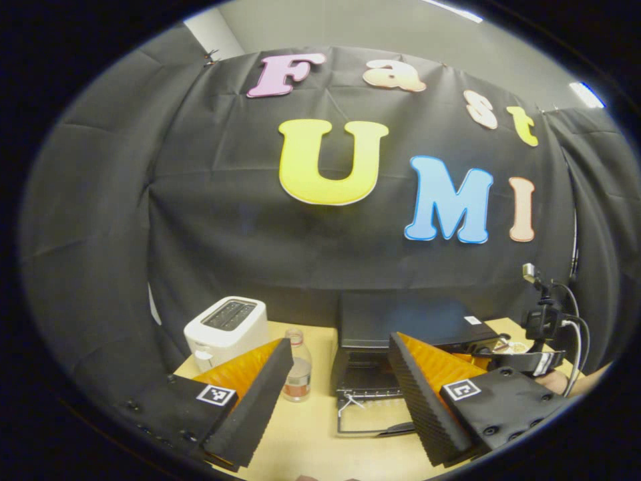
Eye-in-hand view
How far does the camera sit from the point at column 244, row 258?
66.2 centimeters or so.
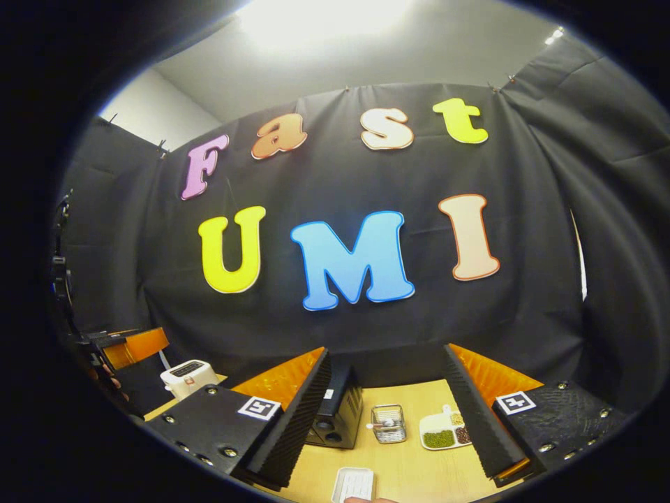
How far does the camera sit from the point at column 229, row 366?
68.1 centimeters or so.
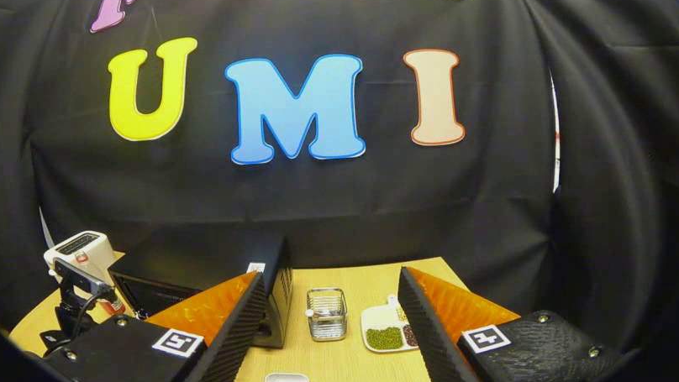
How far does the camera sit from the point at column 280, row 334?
41.8 centimeters or so.
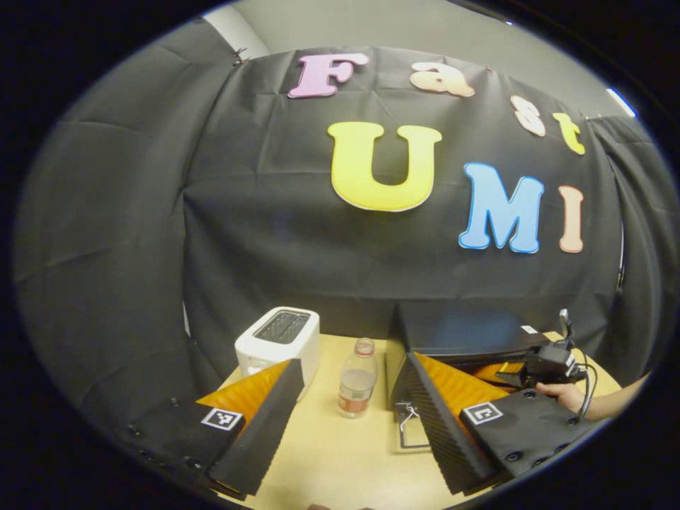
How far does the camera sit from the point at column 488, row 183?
58.3 centimeters or so.
